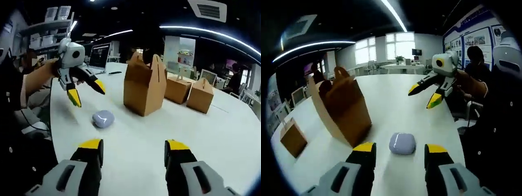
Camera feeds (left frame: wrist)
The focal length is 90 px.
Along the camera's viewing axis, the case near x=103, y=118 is 21.1 centimetres out.
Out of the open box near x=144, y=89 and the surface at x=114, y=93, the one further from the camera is the surface at x=114, y=93.
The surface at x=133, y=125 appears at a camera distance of 23.0 centimetres.
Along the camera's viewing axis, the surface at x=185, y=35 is 349.7 centimetres out.
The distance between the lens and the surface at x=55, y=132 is 17.0 centimetres.
